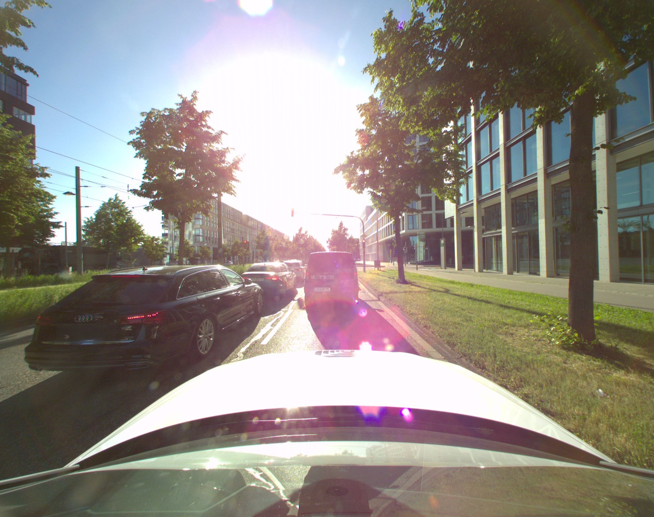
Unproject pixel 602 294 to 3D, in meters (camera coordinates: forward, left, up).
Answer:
(9.27, -10.25, -1.42)

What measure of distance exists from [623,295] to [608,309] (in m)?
3.70

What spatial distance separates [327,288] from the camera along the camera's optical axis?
25.1 ft

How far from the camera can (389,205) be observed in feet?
44.0

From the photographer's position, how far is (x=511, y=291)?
35.4 feet

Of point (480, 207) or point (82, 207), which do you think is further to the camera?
point (480, 207)

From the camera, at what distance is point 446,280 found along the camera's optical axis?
16.2 m

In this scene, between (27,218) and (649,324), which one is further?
(27,218)

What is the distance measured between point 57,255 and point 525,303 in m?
45.5

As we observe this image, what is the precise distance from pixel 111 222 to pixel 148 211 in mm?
28529

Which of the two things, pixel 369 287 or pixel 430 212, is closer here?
pixel 369 287

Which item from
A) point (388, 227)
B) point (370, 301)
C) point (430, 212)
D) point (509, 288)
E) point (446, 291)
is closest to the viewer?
point (370, 301)

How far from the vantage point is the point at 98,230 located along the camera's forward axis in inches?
1311

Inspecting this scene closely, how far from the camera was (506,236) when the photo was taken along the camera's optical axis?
20.5 meters

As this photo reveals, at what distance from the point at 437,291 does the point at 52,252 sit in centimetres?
4256

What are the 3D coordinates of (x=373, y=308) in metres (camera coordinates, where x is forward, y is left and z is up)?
(7.50, -1.29, -1.56)

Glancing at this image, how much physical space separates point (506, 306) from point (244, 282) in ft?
23.6

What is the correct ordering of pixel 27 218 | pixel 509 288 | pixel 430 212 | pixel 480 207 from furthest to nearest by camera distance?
pixel 430 212
pixel 480 207
pixel 27 218
pixel 509 288

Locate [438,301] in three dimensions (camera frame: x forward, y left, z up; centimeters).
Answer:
(783, -343, -141)

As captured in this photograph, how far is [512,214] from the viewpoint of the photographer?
2037 centimetres

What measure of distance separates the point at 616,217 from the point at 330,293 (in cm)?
1623

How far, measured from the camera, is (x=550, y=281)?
45.9 feet

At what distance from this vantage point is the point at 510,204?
20.4 m
